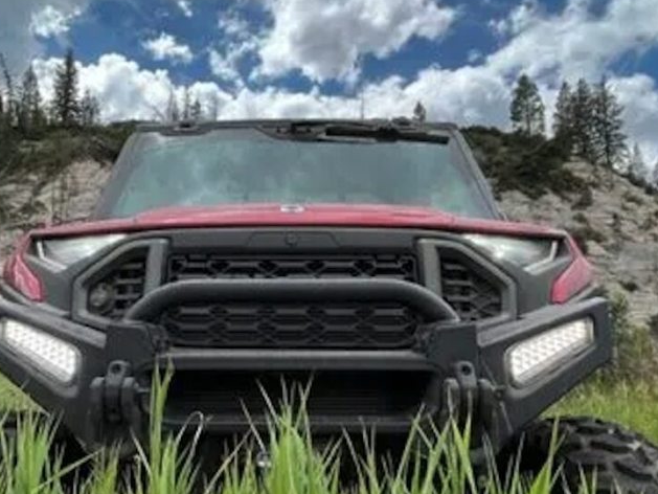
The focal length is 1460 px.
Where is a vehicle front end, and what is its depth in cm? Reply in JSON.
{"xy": [299, 304], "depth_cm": 344.6}
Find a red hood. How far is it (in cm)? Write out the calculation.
Position in the image: (296, 221)
Opposite edges: (38, 229), (563, 233)
Apparent size = √((563 - 38)² + (233 - 229)²) = 525 px
True size ≈ 130.3 cm
Distance = focal length × true size / apparent size = 1460 × 130.3 / 525 = 362.4 cm
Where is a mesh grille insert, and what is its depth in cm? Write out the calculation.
Position in the image: (293, 326)
Opposite edges: (161, 321), (417, 328)
Apparent size = √((417 - 161)² + (328 - 321)²) = 256 px
True size ≈ 60.5 cm
Distance = focal length × true size / apparent size = 1460 × 60.5 / 256 = 345.0 cm
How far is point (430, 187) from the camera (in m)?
4.729
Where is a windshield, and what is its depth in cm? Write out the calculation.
Position in the image: (288, 171)
Opposite edges: (116, 171), (475, 178)
Apparent size = √((475 - 116)² + (178 - 171)²) = 359 px
True size ≈ 118.2 cm
Distance = focal length × true size / apparent size = 1460 × 118.2 / 359 = 480.7 cm
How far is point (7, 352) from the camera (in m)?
3.541
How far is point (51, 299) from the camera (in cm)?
356.3
